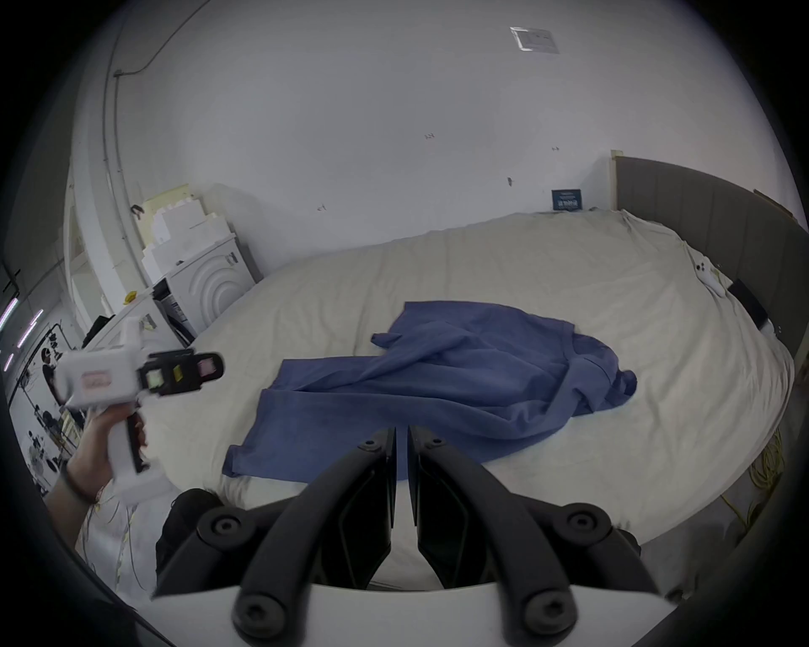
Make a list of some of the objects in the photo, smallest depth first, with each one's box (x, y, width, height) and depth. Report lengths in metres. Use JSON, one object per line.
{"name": "blue shirt", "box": [223, 301, 414, 181], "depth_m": 0.305}
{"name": "white washing machine", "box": [154, 233, 101, 104], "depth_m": 0.920}
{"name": "dark blue box", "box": [552, 190, 30, 21], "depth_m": 0.945}

